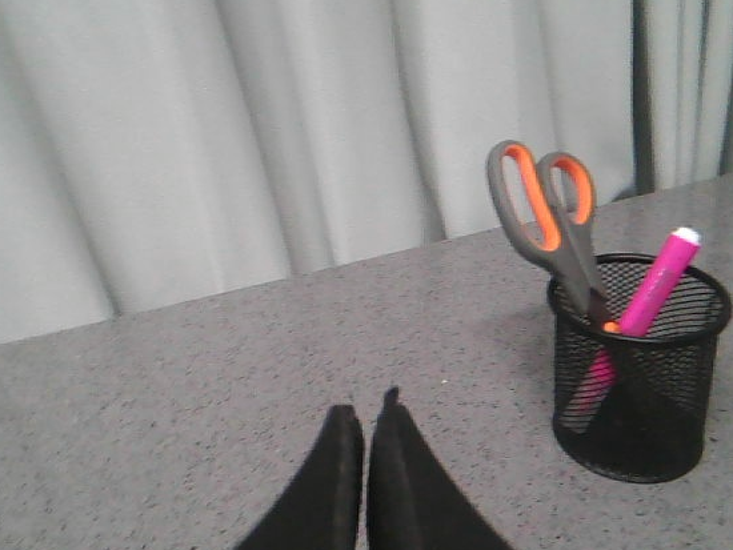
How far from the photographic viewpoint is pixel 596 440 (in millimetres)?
367

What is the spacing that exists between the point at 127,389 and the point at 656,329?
36.2 centimetres

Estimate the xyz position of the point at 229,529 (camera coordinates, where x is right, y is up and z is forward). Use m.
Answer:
(-0.075, -0.140, 0.366)

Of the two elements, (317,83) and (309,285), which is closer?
(317,83)

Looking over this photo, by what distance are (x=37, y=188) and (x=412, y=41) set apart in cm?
32.9

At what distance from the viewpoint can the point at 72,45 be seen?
505 millimetres

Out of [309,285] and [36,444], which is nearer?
[36,444]

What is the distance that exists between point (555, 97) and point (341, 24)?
0.241 metres

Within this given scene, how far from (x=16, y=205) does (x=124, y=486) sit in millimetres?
245

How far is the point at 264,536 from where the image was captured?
0.240ft

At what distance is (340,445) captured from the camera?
0.310ft

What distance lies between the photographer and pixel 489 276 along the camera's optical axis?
571mm

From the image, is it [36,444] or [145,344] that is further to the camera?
[145,344]

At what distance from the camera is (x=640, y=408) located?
0.343m

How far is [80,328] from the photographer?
0.569 metres

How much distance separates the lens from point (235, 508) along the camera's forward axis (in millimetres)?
378

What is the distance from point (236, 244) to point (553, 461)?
12.72 inches

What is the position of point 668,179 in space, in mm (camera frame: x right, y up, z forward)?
(318, 101, 696)

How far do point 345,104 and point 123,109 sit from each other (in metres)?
0.179

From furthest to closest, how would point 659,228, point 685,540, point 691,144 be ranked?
point 691,144 → point 659,228 → point 685,540

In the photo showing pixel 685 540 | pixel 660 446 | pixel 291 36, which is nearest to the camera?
pixel 685 540

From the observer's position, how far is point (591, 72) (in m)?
0.641

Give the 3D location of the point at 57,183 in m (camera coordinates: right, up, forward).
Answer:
(-0.249, 0.074, 0.533)
